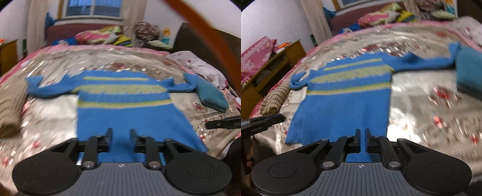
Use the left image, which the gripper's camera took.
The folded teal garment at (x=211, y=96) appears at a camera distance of 42.2 cm.
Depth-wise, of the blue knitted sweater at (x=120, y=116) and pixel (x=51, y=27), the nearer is the blue knitted sweater at (x=120, y=116).
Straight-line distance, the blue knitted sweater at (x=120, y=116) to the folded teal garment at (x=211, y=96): 46.7 cm.
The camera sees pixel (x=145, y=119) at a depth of 29.8 cm.
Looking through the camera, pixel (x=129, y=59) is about 77.5 cm away.
